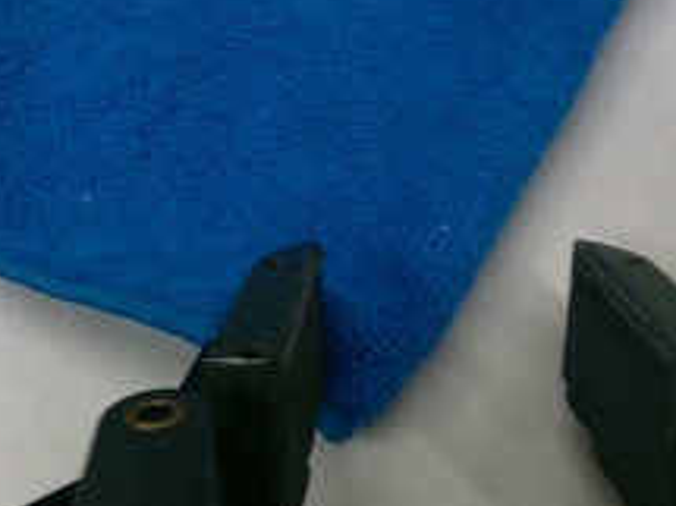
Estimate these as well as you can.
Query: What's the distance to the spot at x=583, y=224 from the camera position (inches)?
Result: approximately 4.8 in
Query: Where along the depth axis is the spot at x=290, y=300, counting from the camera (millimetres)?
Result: approximately 83 mm
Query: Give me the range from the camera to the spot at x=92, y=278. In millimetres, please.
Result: approximately 121 mm
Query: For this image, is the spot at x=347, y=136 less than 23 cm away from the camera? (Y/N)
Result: Y
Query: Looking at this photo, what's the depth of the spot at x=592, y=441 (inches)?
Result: approximately 4.1 in
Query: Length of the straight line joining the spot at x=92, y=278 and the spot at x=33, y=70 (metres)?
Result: approximately 0.071 m
